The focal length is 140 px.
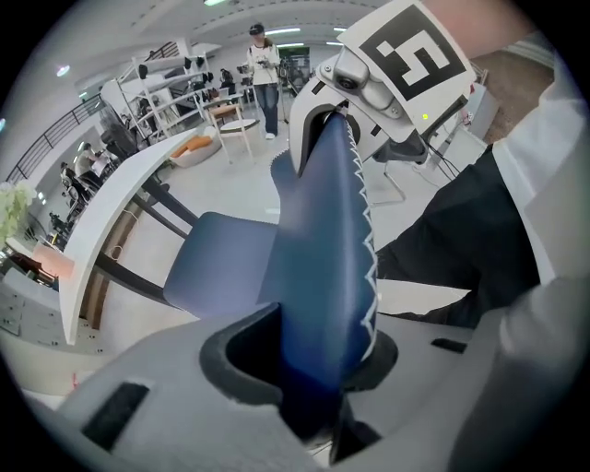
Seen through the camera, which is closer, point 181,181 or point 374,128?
point 374,128

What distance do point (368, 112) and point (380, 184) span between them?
4.678 feet

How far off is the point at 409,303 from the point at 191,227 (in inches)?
70.83

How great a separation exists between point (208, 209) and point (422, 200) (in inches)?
83.69

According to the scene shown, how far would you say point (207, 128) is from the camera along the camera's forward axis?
5.852ft

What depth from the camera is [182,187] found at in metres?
1.45

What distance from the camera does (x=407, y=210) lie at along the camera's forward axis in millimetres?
1047

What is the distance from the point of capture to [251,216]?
1113 mm

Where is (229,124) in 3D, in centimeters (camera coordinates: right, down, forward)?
(-75.6, -126.9, 127.8)

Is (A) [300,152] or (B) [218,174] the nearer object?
(A) [300,152]

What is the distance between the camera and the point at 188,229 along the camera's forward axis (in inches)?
42.69

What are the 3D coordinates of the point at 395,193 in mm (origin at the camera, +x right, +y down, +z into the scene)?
(978, -401, 1154)

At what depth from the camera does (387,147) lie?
2.236ft

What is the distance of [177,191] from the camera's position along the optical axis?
1434 millimetres

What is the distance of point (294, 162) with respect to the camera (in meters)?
0.16

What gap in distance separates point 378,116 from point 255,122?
1.66 m

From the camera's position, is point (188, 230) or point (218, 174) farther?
point (218, 174)
